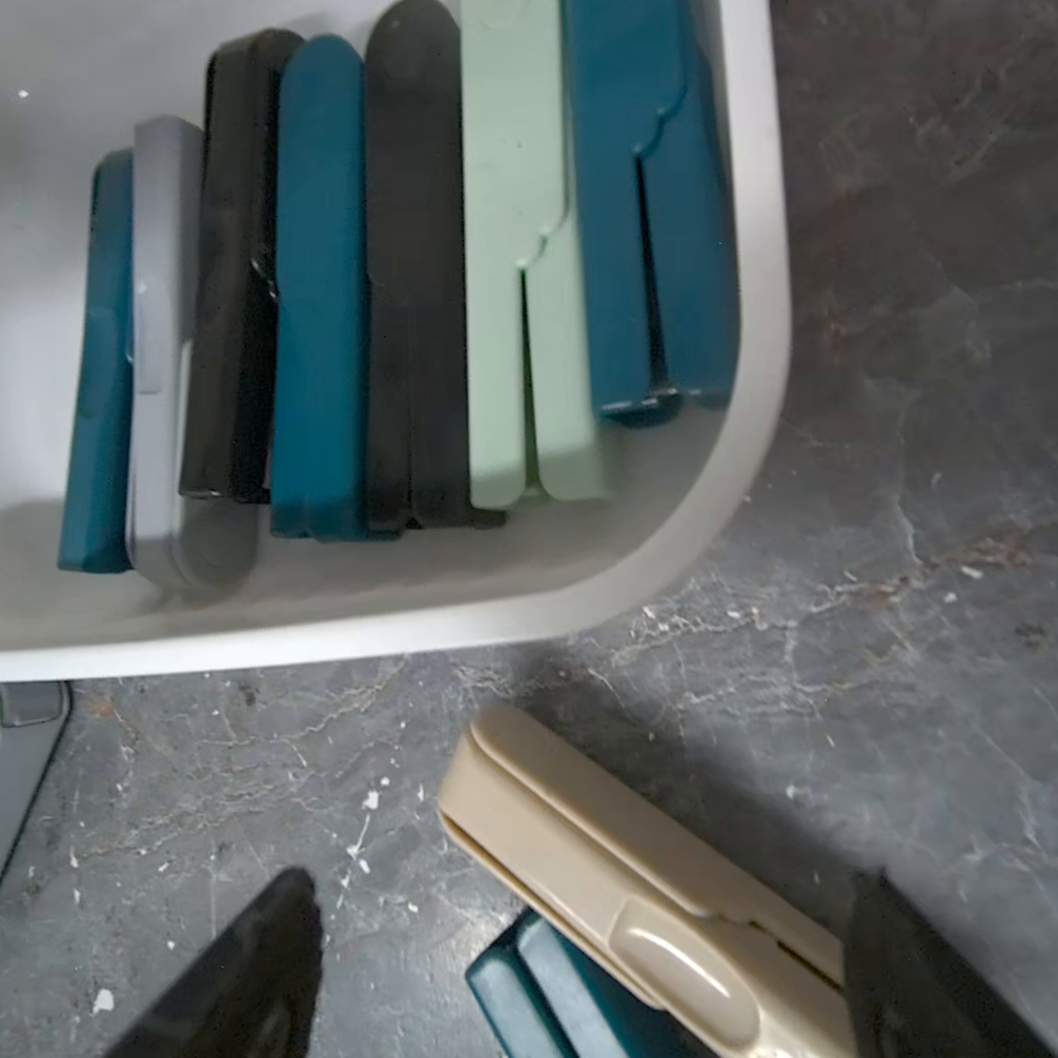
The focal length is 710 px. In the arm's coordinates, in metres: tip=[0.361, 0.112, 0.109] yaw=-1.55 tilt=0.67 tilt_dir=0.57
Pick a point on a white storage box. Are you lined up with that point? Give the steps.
White storage box: at (14, 12)
Going straight down, the gripper lands at: (737, 745)
Offset right in the image ≈ -0.250 m
Offset up in the image ≈ 0.229 m
Image right, in the arm's axes = (cos(yaw), sin(yaw)) = (cos(-1.55), sin(-1.55)) = (0.021, -1.000)
Image up, in the arm's axes = (-sin(yaw), cos(yaw)) = (1.000, 0.021)
Move = offset right × image right + offset up × image up = -0.250 × (0.021, -1.000) + 0.229 × (1.000, 0.021) = (0.224, 0.255) m
Target = tip + move = (0.361, 0.112) + (0.224, 0.255) = (0.585, 0.367) m
Length of the move = √(0.224² + 0.255²) = 0.339 m
Lined up (within 0.02 m)? 0.339 ≥ 0.02, so no
